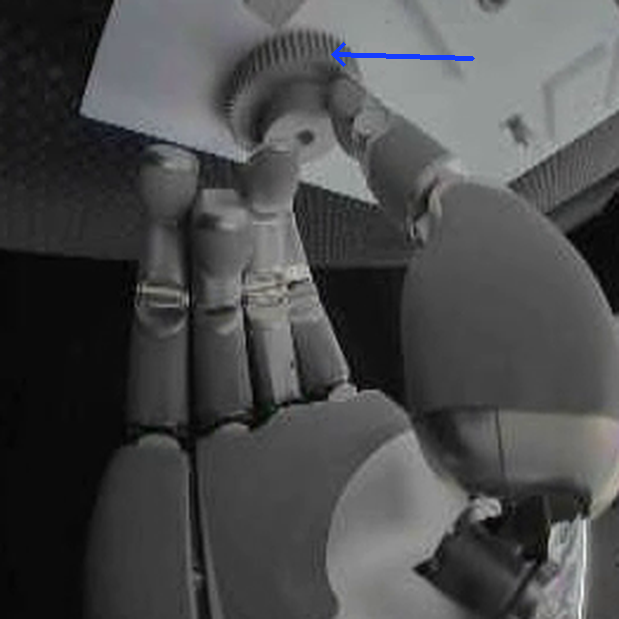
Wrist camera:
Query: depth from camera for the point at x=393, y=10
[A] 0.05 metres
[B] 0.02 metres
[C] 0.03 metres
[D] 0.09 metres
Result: [D] 0.09 metres
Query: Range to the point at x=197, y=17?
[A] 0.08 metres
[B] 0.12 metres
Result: [A] 0.08 metres
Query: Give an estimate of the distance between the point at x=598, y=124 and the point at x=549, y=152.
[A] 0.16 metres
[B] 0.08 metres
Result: [B] 0.08 metres
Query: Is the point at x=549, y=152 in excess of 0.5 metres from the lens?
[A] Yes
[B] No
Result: [B] No
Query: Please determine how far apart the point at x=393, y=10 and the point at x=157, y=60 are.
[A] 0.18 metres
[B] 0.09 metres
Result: [B] 0.09 metres
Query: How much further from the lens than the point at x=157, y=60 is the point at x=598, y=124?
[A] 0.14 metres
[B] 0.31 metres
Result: [A] 0.14 metres
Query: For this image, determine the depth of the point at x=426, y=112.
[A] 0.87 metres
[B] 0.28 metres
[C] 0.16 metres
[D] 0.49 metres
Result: [C] 0.16 metres
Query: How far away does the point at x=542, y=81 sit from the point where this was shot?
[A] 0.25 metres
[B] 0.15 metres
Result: [B] 0.15 metres
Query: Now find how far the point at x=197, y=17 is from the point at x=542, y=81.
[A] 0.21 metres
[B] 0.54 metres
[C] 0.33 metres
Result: [A] 0.21 metres
